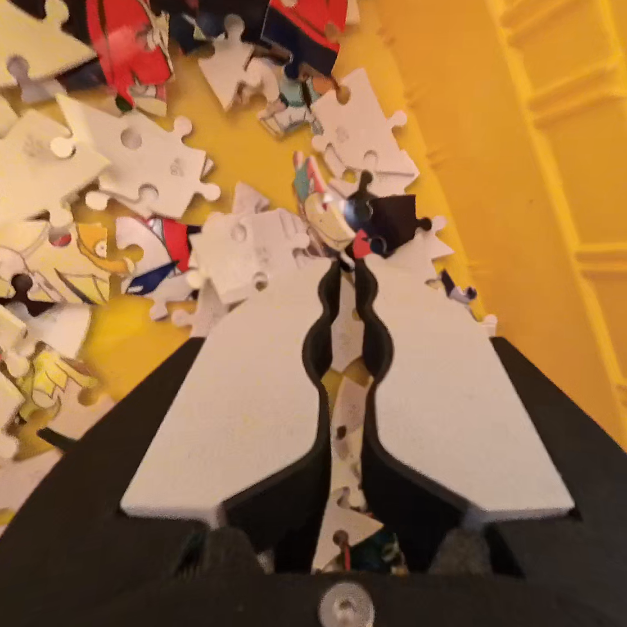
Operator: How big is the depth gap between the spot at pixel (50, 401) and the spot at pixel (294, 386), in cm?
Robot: I'd say 5.4 cm.
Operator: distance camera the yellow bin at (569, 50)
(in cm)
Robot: 10.5 cm from the camera.
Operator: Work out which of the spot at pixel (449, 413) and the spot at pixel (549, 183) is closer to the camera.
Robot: The spot at pixel (449, 413) sits closer.
